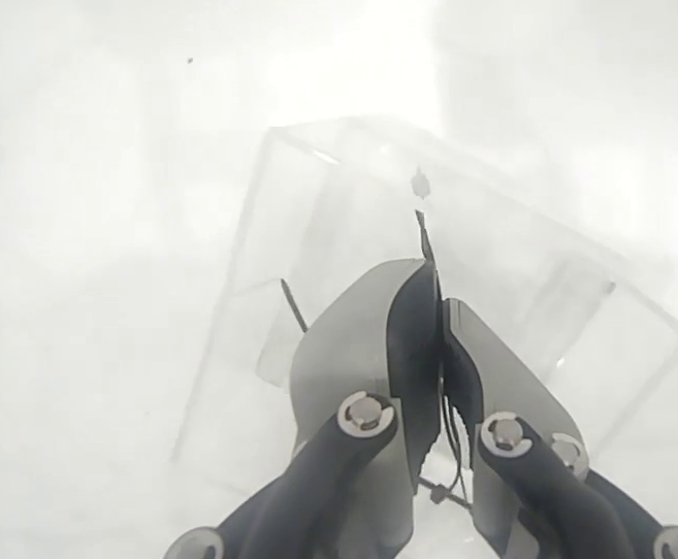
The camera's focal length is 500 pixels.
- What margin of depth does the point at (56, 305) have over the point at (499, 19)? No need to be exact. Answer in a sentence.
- Taking the point at (499, 19) as the reference, the point at (56, 305) is farther away by 70 millimeters.
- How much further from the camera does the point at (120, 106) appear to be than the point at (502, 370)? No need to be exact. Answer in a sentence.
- Along the viewing axis, the point at (120, 106) lies beyond the point at (502, 370) by 49 millimeters.
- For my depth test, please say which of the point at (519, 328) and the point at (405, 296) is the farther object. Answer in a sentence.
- For the point at (519, 328) versus the point at (405, 296), the deeper object is the point at (519, 328).
